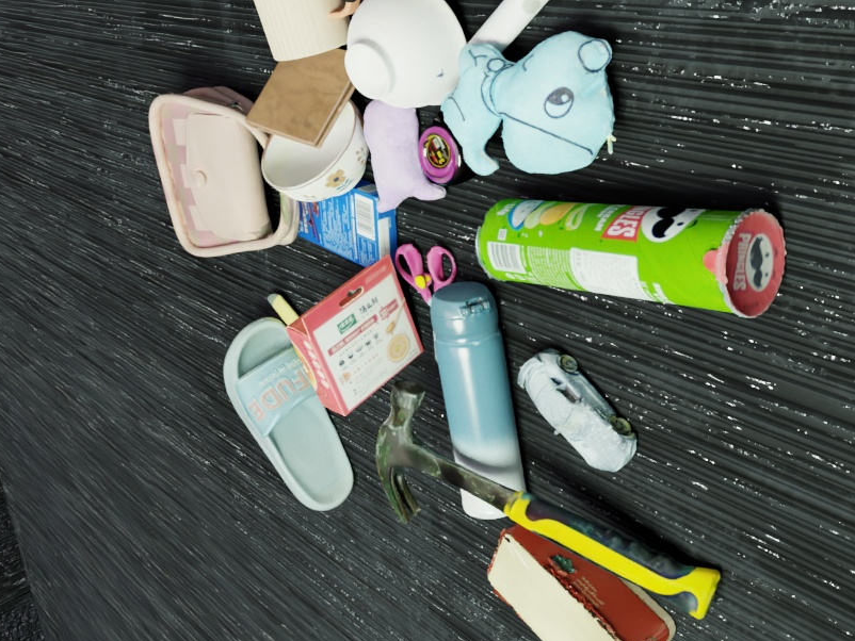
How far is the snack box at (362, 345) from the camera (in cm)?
96.2
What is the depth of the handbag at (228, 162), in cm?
109.0
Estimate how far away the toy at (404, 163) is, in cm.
90.7
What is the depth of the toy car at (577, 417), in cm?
83.7
